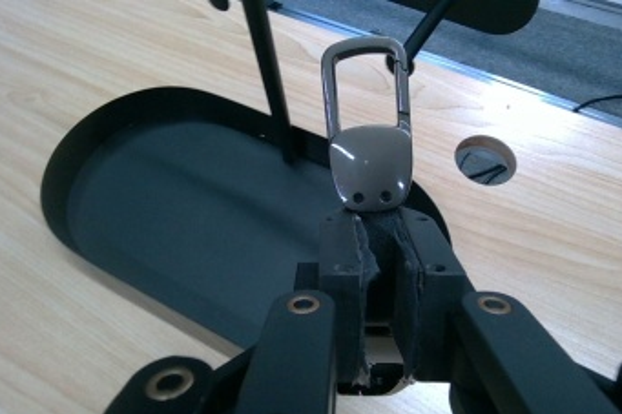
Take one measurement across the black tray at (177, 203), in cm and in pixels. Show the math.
Real size: about 15.5 cm
Edge pixels: (140, 289), (239, 106)
Size in pixels = sqrt((239 - 140)^2 + (289 - 106)^2) = 208 px
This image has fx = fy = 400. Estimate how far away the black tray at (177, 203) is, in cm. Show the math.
Distance = focal length * real size / size in pixels = 400 * 15.5 / 208 = 29.8 cm
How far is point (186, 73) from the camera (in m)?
0.369
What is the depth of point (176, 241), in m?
0.286
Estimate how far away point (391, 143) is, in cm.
10.7
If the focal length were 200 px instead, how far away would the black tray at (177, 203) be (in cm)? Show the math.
Distance = focal length * real size / size in pixels = 200 * 15.5 / 208 = 14.9 cm
